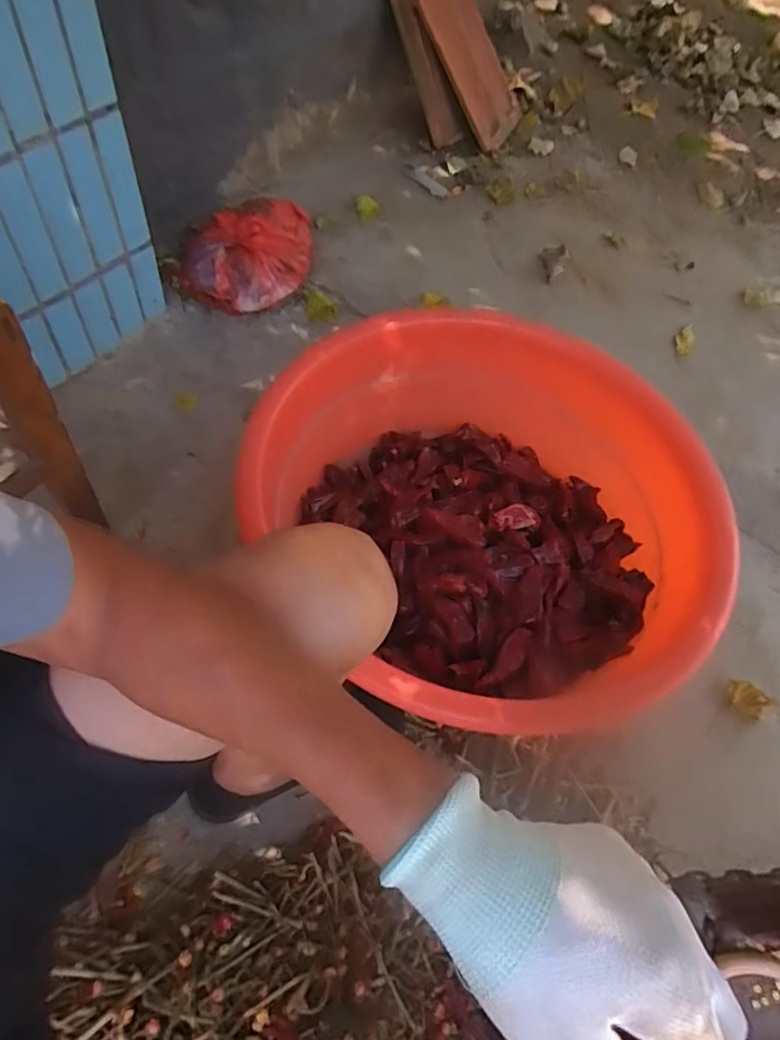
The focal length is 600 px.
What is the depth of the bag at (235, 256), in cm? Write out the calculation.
Opposite edges: (179, 258), (313, 258)
Real size ≈ 25.8 cm
Apparent size = 313 - 179 = 134 px
Depth = focal length * real size / apparent size = 600 * 25.8 / 134 = 115.5 cm
